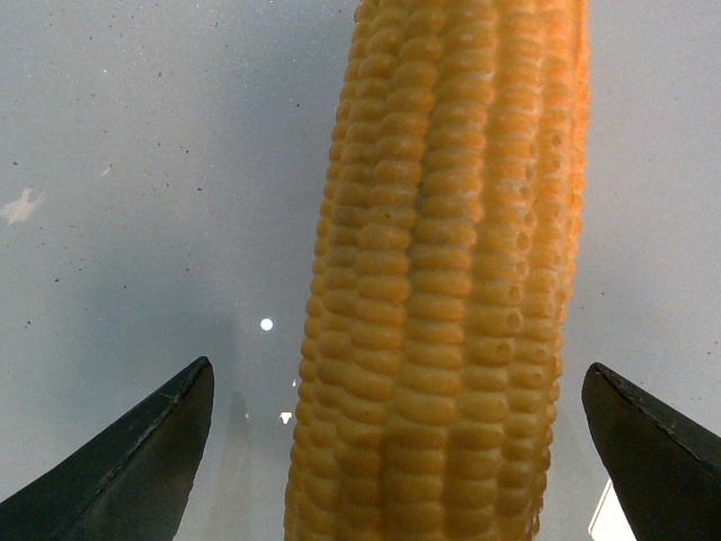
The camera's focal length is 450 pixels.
Give me the range from the camera to the corn seen at [452, 283]. A rough figure will do. Tell me briefly. -> Depth: 0.07 metres.
Give me the range from the camera to pixel [647, 58]. A rough figure will do. Tell me briefly. -> Depth: 0.12 metres.
Give me the range from the camera to pixel [47, 361]. A rough figure will do. Tell me briefly. -> Depth: 0.11 metres.
Give me the range from the camera to pixel [371, 289]. A rough figure will do. Tell me briefly. -> Depth: 0.07 metres.
Give me the range from the camera to pixel [544, 211]. A rough figure will do. Tell me briefly. -> Depth: 0.07 metres.
